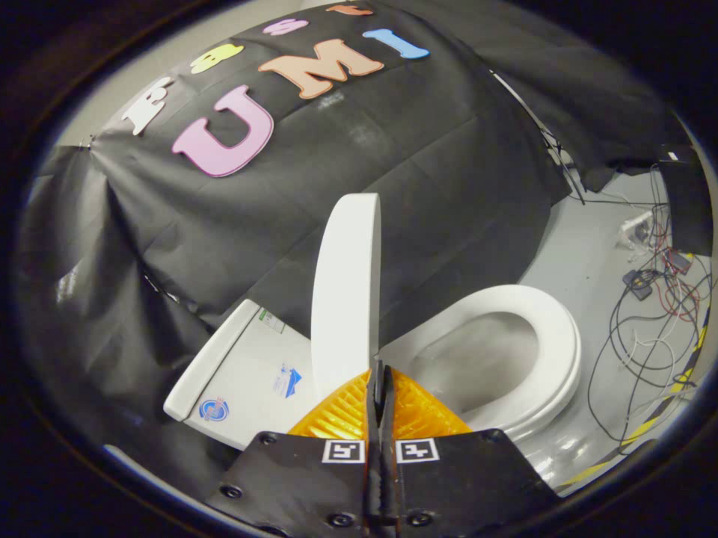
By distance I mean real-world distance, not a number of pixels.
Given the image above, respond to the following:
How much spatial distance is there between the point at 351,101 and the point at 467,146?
40.2cm

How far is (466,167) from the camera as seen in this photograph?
66.8cm

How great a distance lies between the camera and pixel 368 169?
2.102 ft

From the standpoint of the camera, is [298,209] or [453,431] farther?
[298,209]

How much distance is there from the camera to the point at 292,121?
574mm

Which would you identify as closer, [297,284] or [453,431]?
[453,431]

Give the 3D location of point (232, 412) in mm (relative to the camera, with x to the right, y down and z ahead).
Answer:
(-191, 232, 260)

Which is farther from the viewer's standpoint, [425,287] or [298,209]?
[425,287]

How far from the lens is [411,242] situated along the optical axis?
709 mm

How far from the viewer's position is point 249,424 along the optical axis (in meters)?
0.262

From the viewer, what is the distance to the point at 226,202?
617 millimetres

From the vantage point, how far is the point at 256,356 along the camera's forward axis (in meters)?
0.387

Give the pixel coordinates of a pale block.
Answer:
(636, 224)

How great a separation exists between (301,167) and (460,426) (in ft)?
2.314

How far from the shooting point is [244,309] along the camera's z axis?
45.5cm

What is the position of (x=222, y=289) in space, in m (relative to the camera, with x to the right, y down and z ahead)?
(-0.417, 0.066, 0.663)

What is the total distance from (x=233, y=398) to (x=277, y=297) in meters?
0.440

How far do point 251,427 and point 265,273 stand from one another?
49.9cm
